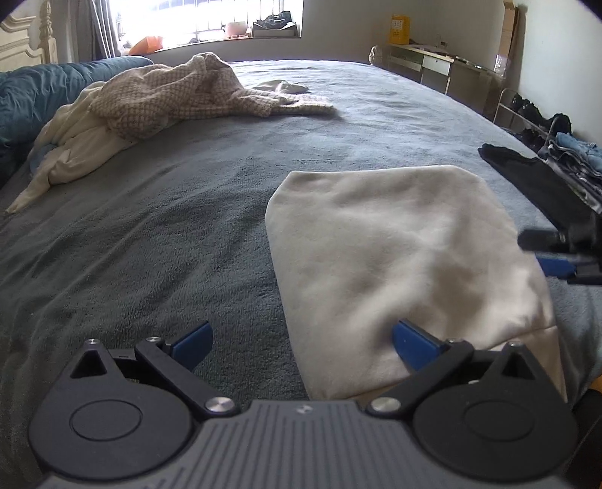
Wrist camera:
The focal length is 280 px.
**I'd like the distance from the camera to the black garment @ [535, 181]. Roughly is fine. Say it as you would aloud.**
Forty centimetres.

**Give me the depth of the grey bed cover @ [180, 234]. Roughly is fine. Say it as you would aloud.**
Twenty-seven centimetres.

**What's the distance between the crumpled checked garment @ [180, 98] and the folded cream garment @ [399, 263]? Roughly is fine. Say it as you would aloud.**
Fifty-five centimetres.

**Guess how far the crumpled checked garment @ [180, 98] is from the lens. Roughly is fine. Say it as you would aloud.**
Forty-eight centimetres.

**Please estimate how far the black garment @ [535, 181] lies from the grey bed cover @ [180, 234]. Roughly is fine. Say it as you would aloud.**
Sixty-one centimetres.

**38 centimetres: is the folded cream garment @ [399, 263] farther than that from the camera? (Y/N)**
N.

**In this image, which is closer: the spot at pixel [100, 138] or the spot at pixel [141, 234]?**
The spot at pixel [141, 234].

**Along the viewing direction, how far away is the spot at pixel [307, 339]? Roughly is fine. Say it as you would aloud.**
Sixteen centimetres.

